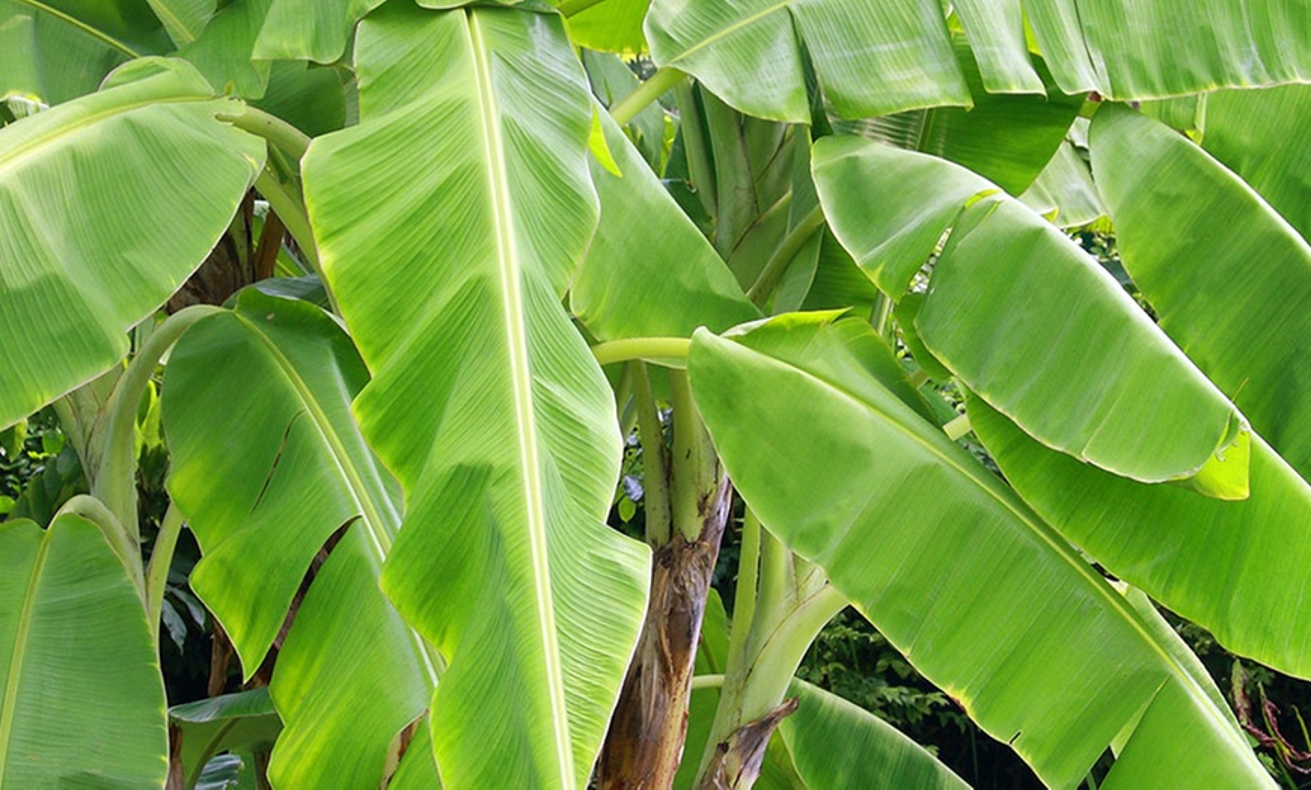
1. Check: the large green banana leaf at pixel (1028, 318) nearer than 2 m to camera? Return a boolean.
false
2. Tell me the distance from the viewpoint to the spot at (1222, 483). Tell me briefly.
It's about 2.93 m away.
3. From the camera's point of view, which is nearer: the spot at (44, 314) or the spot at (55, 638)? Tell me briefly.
The nearer one is the spot at (44, 314).
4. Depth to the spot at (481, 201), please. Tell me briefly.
I'd estimate 2.97 m.
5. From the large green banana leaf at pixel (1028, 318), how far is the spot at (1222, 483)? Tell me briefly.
Best guess: 0.41 m.
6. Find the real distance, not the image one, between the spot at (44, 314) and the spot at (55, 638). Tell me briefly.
approx 0.73 m
